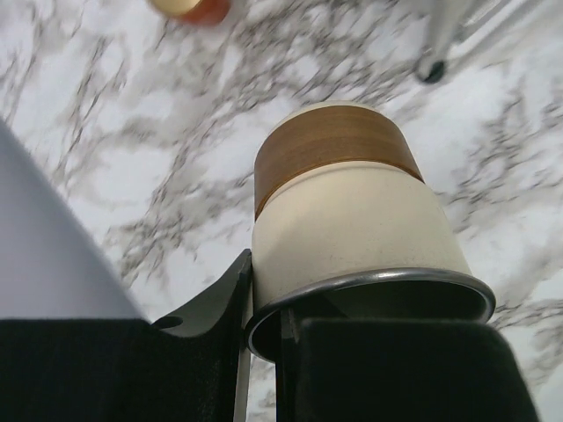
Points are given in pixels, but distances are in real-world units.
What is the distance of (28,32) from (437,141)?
0.45 metres

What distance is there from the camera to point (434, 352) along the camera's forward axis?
0.03 meters

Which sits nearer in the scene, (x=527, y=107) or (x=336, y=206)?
(x=336, y=206)

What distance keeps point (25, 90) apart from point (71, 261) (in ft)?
0.67

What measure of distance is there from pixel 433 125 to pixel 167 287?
0.978ft

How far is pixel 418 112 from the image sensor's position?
277 millimetres

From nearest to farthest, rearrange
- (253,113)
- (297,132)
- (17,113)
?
(297,132) → (253,113) → (17,113)

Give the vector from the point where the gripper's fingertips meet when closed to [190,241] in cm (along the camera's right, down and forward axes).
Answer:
(-8.8, 0.8, 20.1)

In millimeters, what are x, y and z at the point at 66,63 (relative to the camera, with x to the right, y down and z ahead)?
(-237, -165, 370)

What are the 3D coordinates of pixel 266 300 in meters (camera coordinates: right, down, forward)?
(-0.005, 0.024, 0.096)

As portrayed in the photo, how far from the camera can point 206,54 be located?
0.32m

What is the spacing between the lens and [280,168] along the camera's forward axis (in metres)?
0.12

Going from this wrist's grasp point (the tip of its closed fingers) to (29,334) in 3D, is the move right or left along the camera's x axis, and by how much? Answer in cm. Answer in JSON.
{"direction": "left", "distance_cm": 1.7}

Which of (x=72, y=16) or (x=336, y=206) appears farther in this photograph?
(x=72, y=16)

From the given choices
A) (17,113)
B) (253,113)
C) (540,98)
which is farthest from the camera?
(17,113)

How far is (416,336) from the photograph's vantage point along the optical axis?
0.03 meters

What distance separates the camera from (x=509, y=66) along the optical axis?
10.09 inches

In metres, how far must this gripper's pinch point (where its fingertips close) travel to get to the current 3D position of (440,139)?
0.20

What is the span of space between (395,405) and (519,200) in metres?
0.29

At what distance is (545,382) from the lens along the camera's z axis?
271 millimetres

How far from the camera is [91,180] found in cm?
37.7

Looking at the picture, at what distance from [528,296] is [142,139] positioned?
0.38m

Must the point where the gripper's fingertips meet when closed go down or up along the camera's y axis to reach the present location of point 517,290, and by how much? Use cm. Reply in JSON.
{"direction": "down", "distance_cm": 4.1}

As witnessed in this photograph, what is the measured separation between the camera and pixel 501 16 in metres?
0.25

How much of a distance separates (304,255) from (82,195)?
1.226 feet

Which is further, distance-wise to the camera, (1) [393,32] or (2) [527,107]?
(1) [393,32]

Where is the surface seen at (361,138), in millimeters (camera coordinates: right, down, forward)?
(26, -26, 118)
